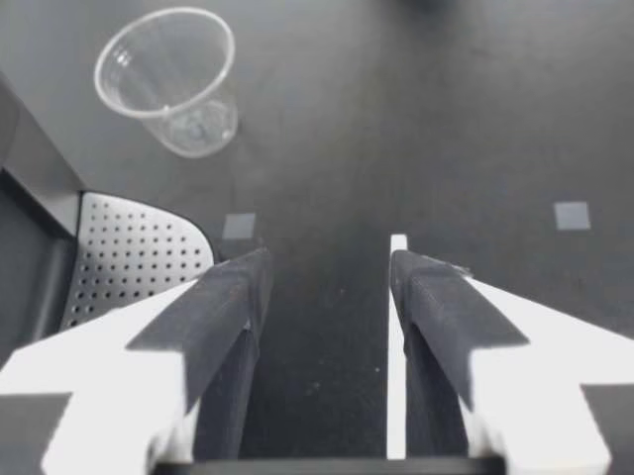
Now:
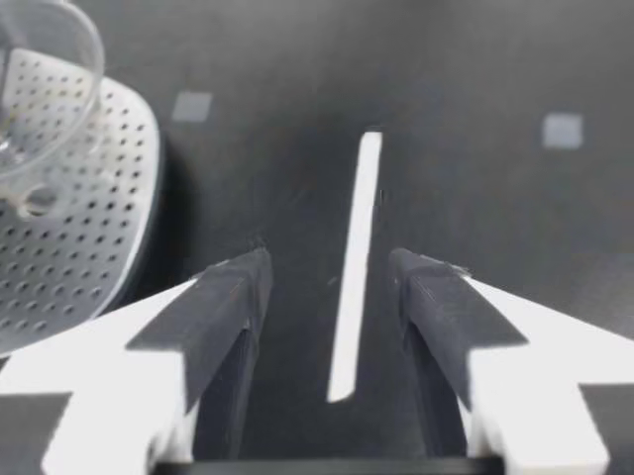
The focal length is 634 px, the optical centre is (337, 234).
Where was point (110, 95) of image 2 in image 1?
[169, 225]
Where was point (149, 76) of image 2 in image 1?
[200, 202]
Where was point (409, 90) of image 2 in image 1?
[428, 192]
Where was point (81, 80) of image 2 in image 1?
[144, 215]
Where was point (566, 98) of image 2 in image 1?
[571, 185]
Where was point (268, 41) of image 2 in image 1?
[301, 160]
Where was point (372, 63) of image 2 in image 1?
[393, 171]
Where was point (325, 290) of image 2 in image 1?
[369, 381]
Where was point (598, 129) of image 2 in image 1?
[604, 210]
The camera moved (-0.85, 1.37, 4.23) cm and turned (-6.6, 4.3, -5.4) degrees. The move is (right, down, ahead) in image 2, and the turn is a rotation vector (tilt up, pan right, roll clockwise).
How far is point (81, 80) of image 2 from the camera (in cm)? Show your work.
Same point in image 1: (144, 215)
Lens distortion: small
With the camera's turn undone = (144, 215) rotated by (6.6, -4.3, 5.4) degrees = (94, 119)
Shift in y = 119 - 80 = 39 px
Pixels from centre = 119 - 234 = -115 px
Depth = (focal length * move down - pixels from centre * move ahead) / shift = (634 * 1.37 - (-115) * 4.23) / 39 = (868.58 - (-486.45)) / 39 = 1355.03 / 39 = 34.7 cm
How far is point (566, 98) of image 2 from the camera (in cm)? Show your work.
Same point in image 1: (571, 185)
Lens distortion: small
With the camera's turn undone = (571, 185) rotated by (6.6, -4.3, 5.4) degrees = (528, 133)
Shift in x = 528 - 566 = -38 px
Pixels from centre = 528 - 337 = 191 px
Depth = (focal length * move right - pixels from centre * move ahead) / shift = (634 * (-0.85) - 191 * 4.23) / (-38) = (-538.9 - 807.93) / (-38) = -1346.83 / (-38) = 35.4 cm
